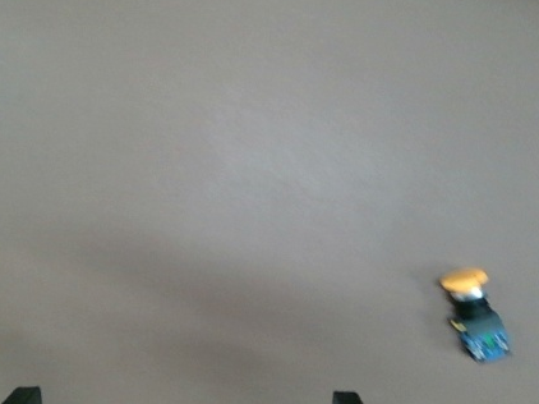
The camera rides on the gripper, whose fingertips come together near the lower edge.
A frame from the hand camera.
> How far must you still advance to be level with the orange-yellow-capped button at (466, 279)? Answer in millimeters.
280
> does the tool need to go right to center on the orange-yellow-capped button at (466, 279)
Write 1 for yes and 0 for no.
1
